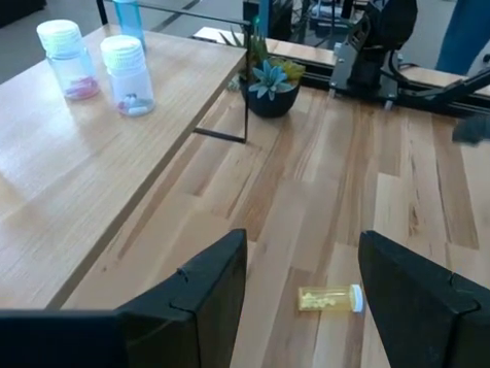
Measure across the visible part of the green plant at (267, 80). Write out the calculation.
Real span ≈ 5.2 cm
Edges: (253, 91), (282, 71)
Span in pixels = √((282 - 253)² + (91 - 71)²) = 35 px
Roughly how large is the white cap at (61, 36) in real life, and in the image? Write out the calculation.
Real span ≈ 3.2 cm
Edges: (41, 42), (79, 32)
Span in pixels = √((79 - 41)² + (42 - 32)²) = 39 px
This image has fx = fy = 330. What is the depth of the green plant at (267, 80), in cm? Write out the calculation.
Distance = focal length × real span / span in pixels = 330 × 5.2 / 35 = 49.0 cm
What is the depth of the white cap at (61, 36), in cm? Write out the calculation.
Distance = focal length × real span / span in pixels = 330 × 3.2 / 39 = 27.1 cm
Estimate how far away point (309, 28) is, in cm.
264.9
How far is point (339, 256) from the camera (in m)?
0.394
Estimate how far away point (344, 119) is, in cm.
59.6
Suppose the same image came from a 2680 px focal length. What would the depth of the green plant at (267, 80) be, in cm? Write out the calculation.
Distance = focal length × real span / span in pixels = 2680 × 5.2 / 35 = 398.2 cm
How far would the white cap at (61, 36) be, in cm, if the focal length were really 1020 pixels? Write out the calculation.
Distance = focal length × real span / span in pixels = 1020 × 3.2 / 39 = 83.7 cm
